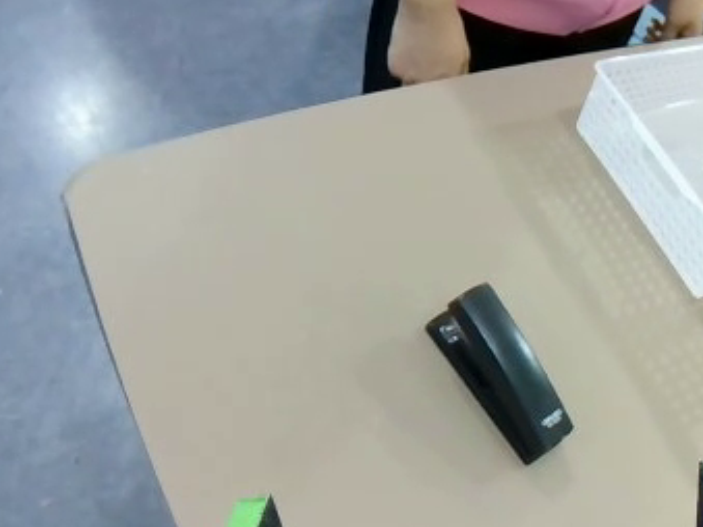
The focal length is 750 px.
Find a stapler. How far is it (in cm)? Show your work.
Pixel: (500, 374)
Opposite edges: (452, 300), (557, 444)
Apparent span = √((557 - 452)² + (444 - 300)²) = 178 px
Physical span ≈ 11.4 cm
Distance = focal length × physical span / apparent span = 750 × 11.4 / 178 = 48.0 cm
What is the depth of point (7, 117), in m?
1.57
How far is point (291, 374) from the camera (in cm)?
48.0
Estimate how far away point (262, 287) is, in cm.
50.4
